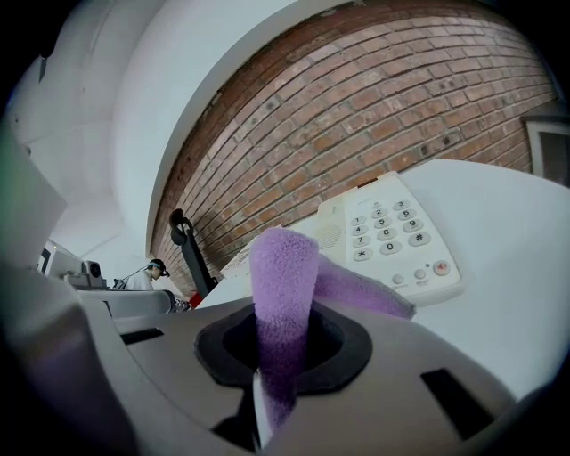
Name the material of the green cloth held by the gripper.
The cloth is purple, and looks like fuzzy fabric.
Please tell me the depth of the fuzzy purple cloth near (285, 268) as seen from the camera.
6.9cm
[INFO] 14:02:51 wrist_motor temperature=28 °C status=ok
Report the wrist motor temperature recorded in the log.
28 °C
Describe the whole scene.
A wide-angle wrist view shows a gripper with a fuzzy purple cloth over a pale surface. A cream-colored device with a telephone keypad sits just beyond it, in front of a brick wall. A person wearing a cap and other equipment are visible in the background at the left.
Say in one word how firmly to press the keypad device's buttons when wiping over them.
Lightly
